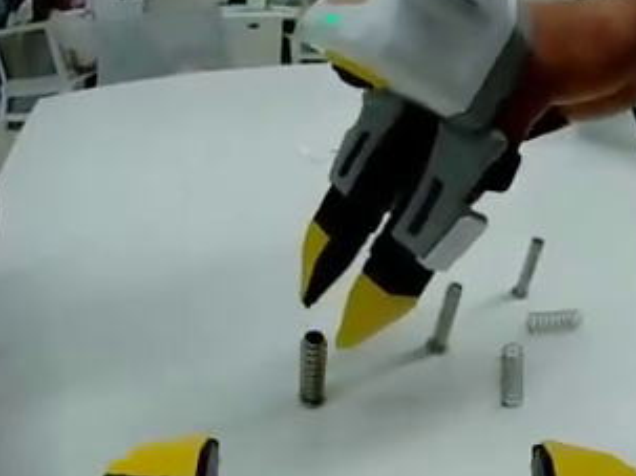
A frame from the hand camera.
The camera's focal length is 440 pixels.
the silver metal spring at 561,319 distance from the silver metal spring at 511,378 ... 9cm
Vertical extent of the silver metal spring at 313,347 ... 6cm
